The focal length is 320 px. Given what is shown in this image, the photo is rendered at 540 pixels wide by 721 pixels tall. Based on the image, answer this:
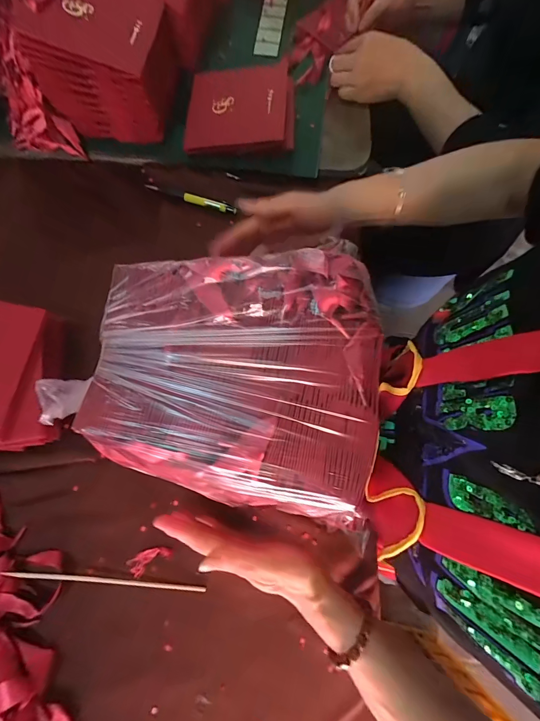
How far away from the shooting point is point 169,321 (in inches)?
10.18

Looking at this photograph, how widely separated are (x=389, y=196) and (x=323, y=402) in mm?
236

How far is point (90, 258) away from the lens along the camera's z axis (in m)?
0.459

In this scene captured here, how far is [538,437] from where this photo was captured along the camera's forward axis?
0.495 ft

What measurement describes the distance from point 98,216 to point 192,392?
0.357 m

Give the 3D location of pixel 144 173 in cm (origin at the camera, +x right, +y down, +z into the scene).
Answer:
(-18.2, -27.1, 46.5)

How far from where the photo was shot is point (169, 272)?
0.271 meters

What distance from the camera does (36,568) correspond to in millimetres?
327

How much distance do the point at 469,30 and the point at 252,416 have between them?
80.1 centimetres

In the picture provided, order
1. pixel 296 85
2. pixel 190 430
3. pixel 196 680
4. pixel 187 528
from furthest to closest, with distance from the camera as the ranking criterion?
pixel 296 85 → pixel 196 680 → pixel 187 528 → pixel 190 430

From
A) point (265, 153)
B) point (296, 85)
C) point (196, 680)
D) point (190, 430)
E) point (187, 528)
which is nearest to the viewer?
point (190, 430)

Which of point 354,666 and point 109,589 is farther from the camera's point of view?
point 109,589

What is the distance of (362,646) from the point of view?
25.4 cm

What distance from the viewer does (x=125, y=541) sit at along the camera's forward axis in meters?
0.350

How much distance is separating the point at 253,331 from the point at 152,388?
0.090m

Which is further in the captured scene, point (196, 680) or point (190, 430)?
point (196, 680)

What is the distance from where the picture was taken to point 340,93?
487mm

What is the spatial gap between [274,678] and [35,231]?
0.610 m

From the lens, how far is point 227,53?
53.2 centimetres

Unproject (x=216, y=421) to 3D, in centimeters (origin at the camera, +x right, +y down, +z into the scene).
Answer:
(-4.0, 4.5, 23.9)

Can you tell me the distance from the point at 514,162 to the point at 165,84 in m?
0.486

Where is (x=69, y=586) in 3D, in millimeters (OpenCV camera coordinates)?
(-203, 228, 324)

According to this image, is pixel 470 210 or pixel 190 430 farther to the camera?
pixel 470 210
